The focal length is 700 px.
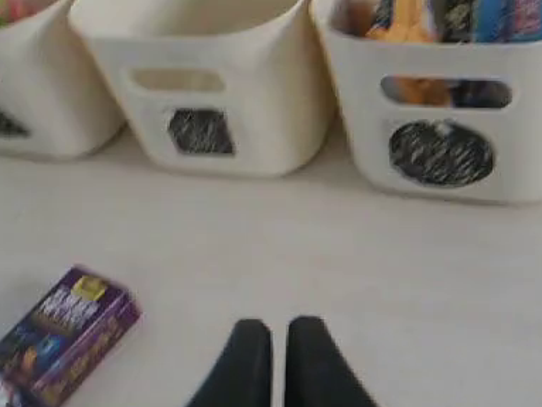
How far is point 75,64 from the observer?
21.44 inches

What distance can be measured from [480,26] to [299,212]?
0.644ft

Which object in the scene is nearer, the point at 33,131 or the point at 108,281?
the point at 108,281

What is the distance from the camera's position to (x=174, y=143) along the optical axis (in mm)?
536

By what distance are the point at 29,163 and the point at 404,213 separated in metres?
0.340

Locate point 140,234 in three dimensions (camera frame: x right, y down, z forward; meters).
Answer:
(-0.099, 0.024, 0.533)

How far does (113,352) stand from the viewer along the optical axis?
0.460 m

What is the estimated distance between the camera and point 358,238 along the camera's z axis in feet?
1.592

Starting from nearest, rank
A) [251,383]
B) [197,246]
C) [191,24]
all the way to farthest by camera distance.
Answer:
1. [251,383]
2. [197,246]
3. [191,24]

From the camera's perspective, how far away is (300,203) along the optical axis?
1.711 ft

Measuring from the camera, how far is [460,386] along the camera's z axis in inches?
15.48

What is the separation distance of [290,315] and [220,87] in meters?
0.164

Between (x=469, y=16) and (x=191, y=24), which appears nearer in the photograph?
(x=469, y=16)

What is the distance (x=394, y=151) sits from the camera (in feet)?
1.529

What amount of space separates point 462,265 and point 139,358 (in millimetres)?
216

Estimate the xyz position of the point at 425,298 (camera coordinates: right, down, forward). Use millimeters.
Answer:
(97, 59, 439)

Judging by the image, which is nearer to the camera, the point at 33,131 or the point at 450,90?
the point at 450,90

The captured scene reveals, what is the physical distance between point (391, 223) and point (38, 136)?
0.304m

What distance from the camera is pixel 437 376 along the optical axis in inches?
15.76

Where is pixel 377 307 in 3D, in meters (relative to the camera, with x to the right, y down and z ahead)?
(0.067, 0.065, 0.442)

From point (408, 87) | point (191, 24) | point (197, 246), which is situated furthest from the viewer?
point (191, 24)

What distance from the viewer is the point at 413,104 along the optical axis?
43.9 cm

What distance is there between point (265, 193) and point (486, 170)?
0.552 feet
